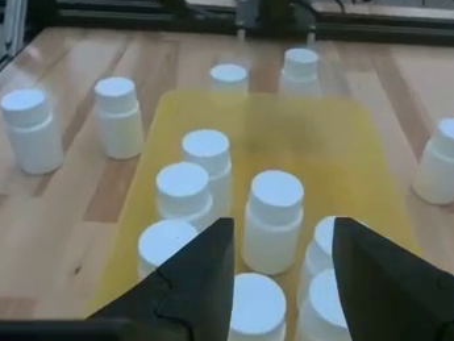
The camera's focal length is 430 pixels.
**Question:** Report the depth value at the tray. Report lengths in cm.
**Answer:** The depth is 41.9 centimetres.

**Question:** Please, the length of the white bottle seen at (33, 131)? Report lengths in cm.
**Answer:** About 7.6 centimetres, I think.

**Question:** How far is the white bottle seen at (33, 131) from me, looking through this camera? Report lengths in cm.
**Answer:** The depth is 36.6 centimetres.

